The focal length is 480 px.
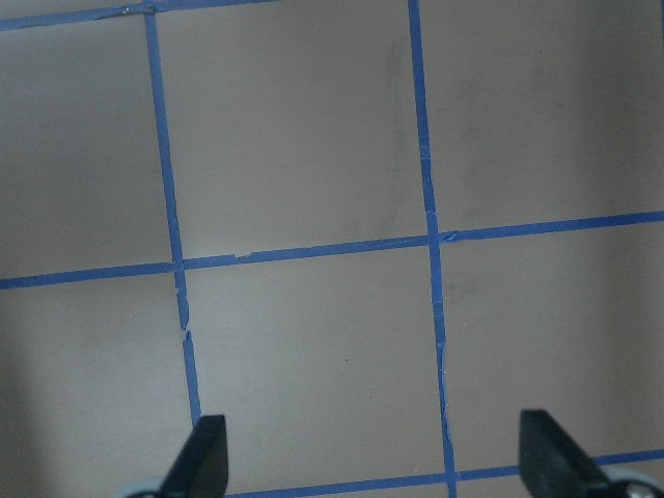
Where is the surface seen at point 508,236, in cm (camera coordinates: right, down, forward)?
(16.8, -1.4, 46.1)

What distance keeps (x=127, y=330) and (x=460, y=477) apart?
0.359 m

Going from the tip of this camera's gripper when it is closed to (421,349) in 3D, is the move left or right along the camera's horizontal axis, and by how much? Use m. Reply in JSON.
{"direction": "right", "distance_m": 0.074}

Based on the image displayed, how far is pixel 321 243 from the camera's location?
459 mm

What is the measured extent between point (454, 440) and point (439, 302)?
0.462 ft

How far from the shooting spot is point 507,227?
460mm

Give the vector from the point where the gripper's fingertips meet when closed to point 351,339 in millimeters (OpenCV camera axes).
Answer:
(5, 29, 307)

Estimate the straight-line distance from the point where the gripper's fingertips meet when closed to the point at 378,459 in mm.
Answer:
354

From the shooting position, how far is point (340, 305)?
464mm

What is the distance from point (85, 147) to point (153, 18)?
0.134 meters

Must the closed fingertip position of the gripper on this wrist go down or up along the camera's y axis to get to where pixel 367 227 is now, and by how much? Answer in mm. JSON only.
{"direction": "up", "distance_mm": 80}

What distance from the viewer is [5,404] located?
46.7 cm

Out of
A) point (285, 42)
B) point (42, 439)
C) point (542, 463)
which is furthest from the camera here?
point (42, 439)

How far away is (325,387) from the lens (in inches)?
18.57

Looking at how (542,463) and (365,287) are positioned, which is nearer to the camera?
(542,463)

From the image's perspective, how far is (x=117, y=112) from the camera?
44.4 cm

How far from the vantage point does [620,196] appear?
459 mm

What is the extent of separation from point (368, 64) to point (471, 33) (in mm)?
99

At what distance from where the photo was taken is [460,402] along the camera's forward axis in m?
0.475

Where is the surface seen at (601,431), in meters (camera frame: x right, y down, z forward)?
(0.268, 0.181, 0.480)

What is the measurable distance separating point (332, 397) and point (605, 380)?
0.888 ft

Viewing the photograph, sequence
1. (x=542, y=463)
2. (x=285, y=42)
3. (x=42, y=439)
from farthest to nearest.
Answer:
1. (x=42, y=439)
2. (x=285, y=42)
3. (x=542, y=463)

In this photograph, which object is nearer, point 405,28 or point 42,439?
point 405,28

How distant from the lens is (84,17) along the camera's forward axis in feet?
1.429

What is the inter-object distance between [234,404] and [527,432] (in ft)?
1.240

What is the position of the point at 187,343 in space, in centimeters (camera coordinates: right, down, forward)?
(-14.1, 9.0, 46.4)

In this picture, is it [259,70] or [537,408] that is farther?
[537,408]
